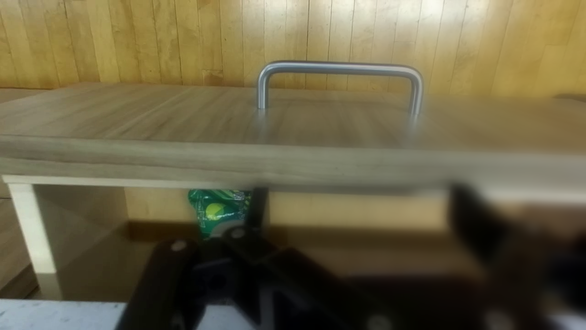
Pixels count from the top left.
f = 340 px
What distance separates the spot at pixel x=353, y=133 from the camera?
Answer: 175 mm
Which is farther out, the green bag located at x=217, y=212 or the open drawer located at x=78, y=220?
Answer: the green bag
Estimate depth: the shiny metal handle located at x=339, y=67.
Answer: 240 mm
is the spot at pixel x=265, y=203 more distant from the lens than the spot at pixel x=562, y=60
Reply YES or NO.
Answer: NO
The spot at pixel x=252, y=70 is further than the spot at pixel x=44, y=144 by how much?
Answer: 769 mm
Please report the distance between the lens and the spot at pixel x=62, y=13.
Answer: 883 mm
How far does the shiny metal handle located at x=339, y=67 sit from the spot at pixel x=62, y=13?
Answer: 966 mm
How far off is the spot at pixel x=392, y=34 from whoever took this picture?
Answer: 894 mm
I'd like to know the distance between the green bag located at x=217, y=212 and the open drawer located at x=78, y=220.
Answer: 93 mm
